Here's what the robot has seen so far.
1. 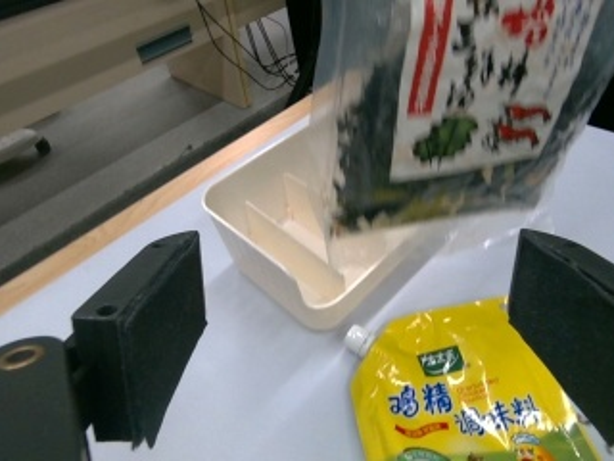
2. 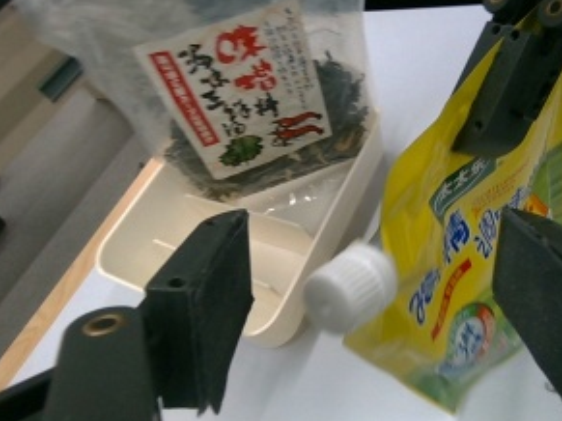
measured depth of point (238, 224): 97 millimetres
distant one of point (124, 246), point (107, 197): point (107, 197)
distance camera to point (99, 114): 1948 millimetres
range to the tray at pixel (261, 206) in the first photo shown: 401 millimetres
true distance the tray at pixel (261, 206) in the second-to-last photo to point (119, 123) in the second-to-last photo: 1638 millimetres
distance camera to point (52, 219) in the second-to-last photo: 1409 millimetres
